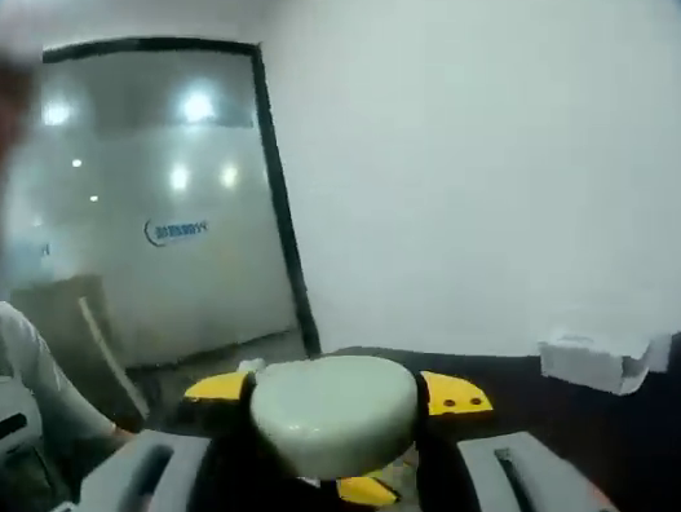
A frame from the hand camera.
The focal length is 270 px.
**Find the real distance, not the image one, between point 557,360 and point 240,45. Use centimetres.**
175.2

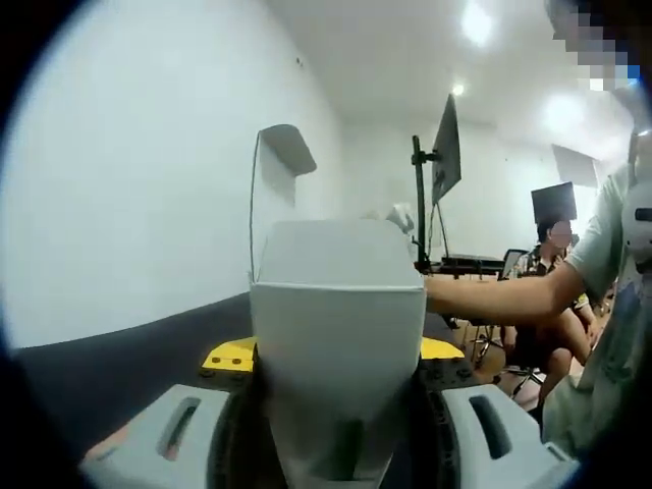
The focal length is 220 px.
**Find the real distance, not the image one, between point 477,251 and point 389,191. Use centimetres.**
131.2

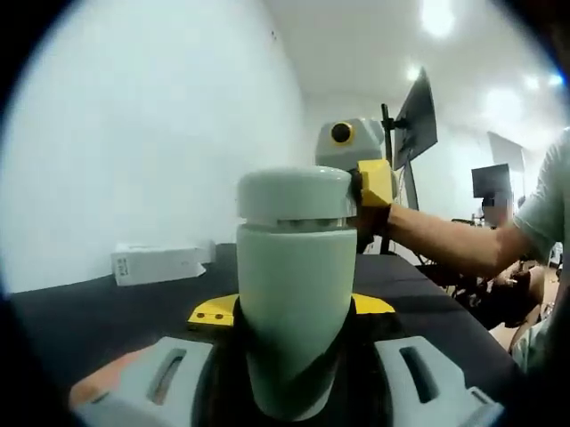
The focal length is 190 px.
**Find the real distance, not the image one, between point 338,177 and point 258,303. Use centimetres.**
6.3

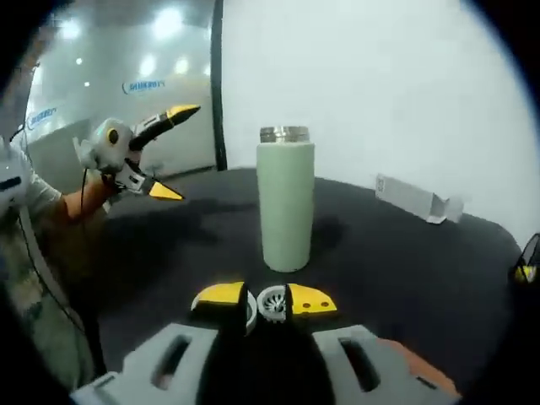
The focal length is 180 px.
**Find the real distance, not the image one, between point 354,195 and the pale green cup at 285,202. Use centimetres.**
34.4

